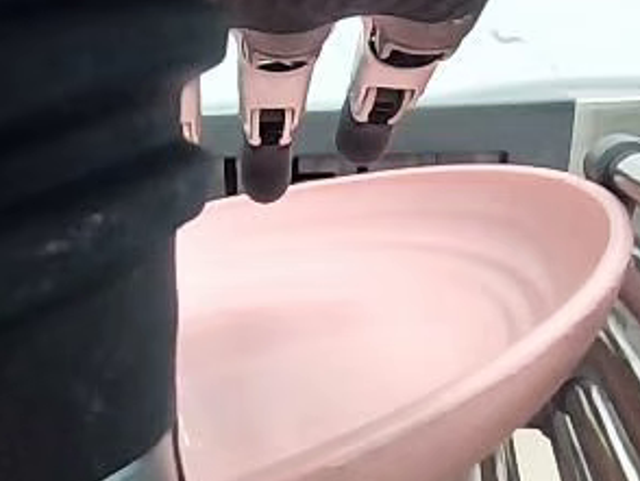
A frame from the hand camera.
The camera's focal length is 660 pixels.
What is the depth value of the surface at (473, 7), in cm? Estimated at 11.3 centimeters.
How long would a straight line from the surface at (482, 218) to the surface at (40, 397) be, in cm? Close to 14.9 centimeters.
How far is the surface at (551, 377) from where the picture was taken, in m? I'd say 0.090 meters.
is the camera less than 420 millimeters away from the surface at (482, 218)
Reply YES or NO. YES
